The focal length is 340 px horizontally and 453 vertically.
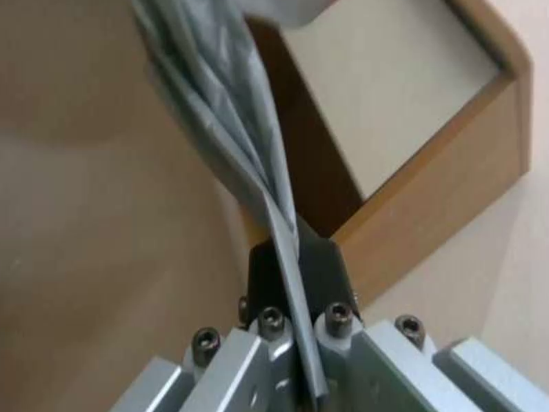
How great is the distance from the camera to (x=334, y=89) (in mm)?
397

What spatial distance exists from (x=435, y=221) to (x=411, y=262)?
0.397 feet

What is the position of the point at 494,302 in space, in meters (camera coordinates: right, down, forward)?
(0.358, 0.118, 0.553)

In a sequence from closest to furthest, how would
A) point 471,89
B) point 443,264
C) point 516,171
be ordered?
1. point 471,89
2. point 516,171
3. point 443,264

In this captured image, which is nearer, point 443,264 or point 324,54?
point 324,54

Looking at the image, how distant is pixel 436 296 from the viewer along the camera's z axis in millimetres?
607

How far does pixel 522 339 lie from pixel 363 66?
1.385 ft

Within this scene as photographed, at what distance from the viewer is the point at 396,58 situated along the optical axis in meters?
0.353

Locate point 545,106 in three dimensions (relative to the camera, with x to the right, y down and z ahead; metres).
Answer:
(0.431, -0.119, 0.540)

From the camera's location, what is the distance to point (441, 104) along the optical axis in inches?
12.66

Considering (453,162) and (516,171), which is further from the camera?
(516,171)

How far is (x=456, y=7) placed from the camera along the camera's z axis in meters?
0.317

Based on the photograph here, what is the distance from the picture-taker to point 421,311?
619mm

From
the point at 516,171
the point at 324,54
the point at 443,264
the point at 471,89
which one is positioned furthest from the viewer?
the point at 443,264

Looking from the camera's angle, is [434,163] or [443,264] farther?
[443,264]

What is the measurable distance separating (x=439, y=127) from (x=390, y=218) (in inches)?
3.79

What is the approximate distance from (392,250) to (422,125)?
195mm

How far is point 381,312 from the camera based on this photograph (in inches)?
25.84

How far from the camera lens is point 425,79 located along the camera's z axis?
33.3 centimetres

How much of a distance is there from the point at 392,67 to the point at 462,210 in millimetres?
252

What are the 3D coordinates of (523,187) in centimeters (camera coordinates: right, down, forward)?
(40.1, -2.3, 54.7)

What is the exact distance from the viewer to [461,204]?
0.489 metres

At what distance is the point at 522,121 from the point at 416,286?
0.319 meters
